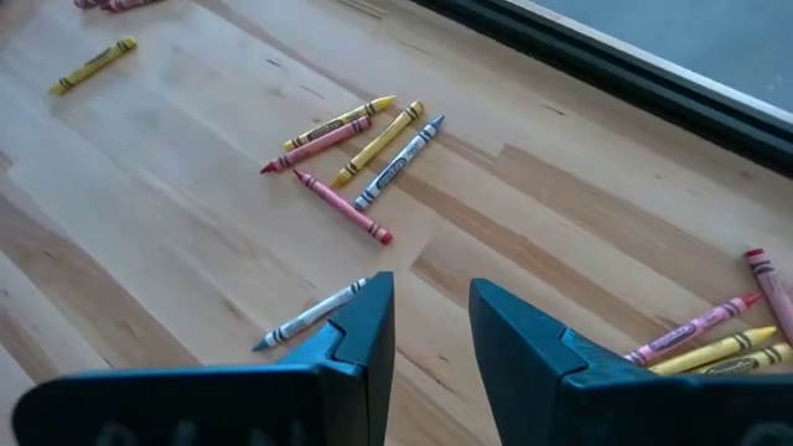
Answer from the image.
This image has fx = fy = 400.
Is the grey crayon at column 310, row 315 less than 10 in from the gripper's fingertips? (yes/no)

yes

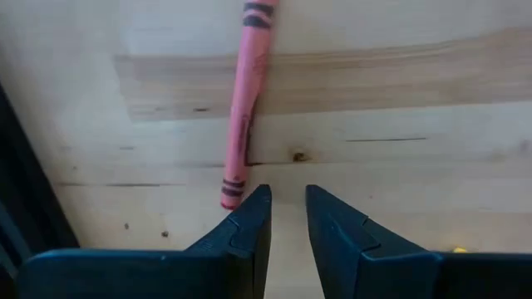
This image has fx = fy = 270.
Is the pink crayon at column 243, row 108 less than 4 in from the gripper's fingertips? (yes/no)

yes

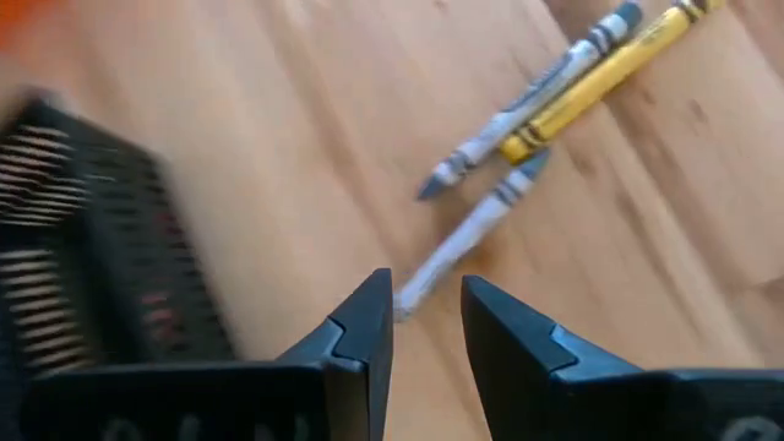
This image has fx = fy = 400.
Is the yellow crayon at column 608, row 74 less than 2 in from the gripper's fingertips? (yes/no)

no

